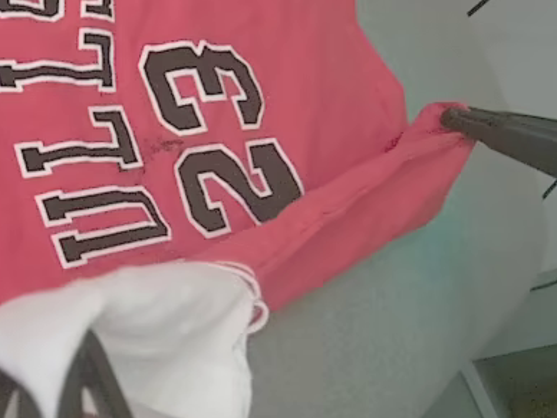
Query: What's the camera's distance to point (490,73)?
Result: Estimated at 717 millimeters.
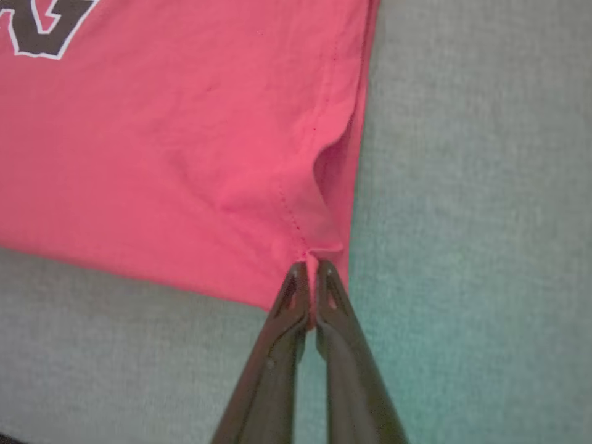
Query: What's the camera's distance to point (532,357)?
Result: Estimated at 117 millimeters.
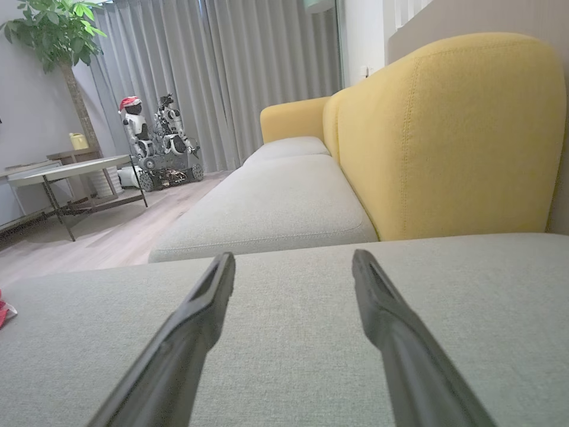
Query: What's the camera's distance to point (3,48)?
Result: Estimated at 2540 millimeters.
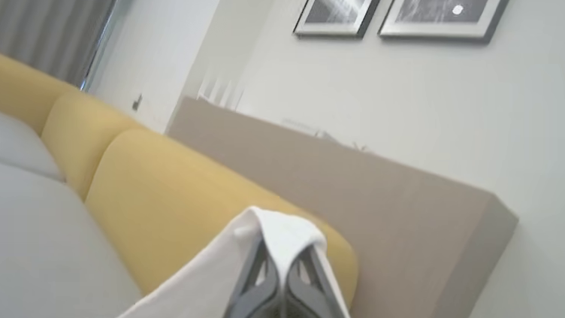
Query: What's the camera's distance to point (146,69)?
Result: Estimated at 2321 millimeters.
